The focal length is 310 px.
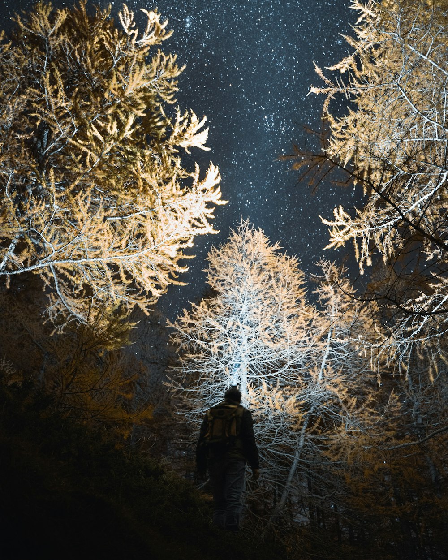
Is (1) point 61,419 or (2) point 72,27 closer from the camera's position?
(1) point 61,419

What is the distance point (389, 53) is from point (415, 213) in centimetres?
336

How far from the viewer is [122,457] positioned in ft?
16.0

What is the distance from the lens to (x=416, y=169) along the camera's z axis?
15.1ft

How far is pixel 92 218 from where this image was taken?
16.7ft

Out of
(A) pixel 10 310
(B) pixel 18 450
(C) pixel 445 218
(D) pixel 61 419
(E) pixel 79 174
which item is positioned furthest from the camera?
(A) pixel 10 310

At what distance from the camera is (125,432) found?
5.12 m

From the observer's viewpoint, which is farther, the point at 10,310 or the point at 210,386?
the point at 10,310

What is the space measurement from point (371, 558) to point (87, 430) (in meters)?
10.6

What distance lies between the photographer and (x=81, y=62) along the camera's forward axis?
22.2 feet

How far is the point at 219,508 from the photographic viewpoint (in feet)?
12.2

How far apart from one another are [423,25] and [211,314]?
7774mm

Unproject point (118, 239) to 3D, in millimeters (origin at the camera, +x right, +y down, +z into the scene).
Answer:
(-1877, -721, 5516)

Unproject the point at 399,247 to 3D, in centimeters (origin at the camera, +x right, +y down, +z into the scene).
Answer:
(216, -40, 381)

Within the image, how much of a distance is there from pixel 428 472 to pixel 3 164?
47.9ft

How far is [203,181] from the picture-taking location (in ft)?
20.2

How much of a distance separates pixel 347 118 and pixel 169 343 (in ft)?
51.0

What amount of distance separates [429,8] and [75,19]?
23.1ft

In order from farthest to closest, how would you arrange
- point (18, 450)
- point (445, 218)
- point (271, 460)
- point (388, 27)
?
point (271, 460), point (388, 27), point (445, 218), point (18, 450)

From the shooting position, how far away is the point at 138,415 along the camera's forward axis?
5039mm

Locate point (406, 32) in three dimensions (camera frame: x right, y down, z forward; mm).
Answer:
(2977, -4044, 5055)

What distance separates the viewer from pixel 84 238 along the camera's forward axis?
16.4 feet
